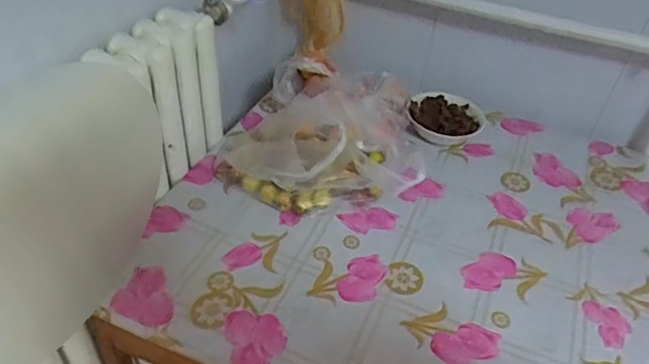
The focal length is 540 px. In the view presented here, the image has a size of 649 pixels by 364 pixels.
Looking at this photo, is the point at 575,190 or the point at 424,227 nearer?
the point at 424,227

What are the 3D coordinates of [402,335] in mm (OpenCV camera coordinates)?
(110, 215, 754)

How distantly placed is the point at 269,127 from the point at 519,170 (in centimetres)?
48.4

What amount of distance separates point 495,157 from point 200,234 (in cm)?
58.4

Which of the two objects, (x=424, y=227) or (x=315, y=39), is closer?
(x=424, y=227)

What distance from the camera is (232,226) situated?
2.943ft

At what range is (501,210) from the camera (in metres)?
0.95

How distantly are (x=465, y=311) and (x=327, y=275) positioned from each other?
210mm

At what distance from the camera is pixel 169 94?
2.910ft

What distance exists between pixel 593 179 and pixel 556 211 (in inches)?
5.45

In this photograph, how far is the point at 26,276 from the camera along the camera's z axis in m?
0.87

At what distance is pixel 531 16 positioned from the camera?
1045 mm

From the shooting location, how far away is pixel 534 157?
1095mm

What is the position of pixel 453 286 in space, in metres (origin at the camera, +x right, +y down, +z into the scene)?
(0.198, 0.160, 0.826)

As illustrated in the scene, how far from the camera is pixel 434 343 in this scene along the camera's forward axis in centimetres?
74.6

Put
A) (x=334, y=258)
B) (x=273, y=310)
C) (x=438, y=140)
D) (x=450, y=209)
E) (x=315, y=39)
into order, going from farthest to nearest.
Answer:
(x=315, y=39), (x=438, y=140), (x=450, y=209), (x=334, y=258), (x=273, y=310)

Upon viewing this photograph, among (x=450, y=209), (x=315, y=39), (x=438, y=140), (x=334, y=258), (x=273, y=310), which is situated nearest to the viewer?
(x=273, y=310)

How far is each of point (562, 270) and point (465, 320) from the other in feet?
0.68

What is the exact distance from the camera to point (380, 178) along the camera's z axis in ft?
2.91

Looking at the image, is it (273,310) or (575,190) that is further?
(575,190)

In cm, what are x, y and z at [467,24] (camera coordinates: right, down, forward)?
(31.2, -34.4, 117.4)

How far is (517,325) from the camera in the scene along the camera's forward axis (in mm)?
775

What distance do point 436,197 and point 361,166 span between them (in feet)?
0.55
